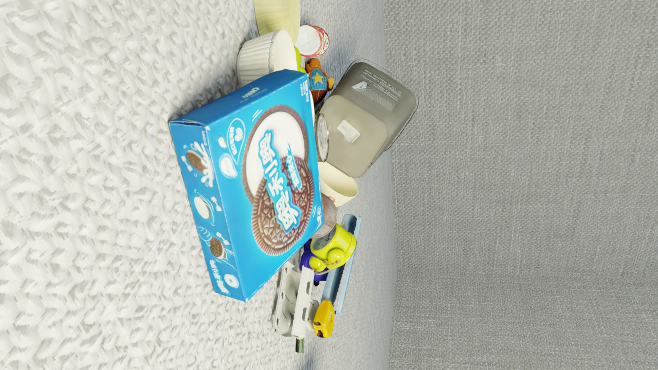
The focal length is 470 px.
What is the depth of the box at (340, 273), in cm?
97.2
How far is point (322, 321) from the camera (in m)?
0.88
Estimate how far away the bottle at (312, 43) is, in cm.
96.9
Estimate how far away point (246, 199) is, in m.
0.57
